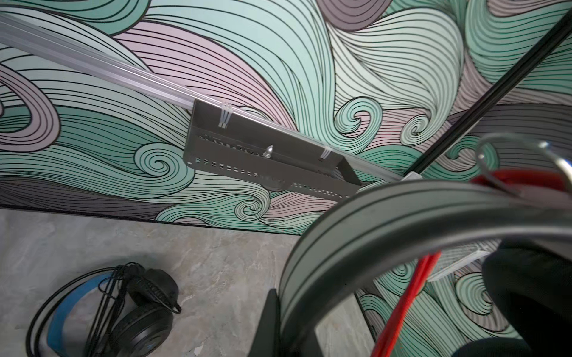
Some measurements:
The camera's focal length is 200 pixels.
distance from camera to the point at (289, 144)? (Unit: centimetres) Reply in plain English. The camera depth at the point at (289, 144) is 50.6 cm.
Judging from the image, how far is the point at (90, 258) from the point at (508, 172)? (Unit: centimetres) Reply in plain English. The point at (90, 258) and the point at (508, 172) are 67.8 cm apart.
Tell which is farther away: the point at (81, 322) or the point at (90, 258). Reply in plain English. Out of the point at (81, 322) and the point at (90, 258), the one further from the camera is the point at (90, 258).
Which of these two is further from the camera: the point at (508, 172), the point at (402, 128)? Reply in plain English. Of the point at (508, 172) and the point at (402, 128), the more distant from the viewpoint is the point at (402, 128).
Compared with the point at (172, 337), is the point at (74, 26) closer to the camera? Yes
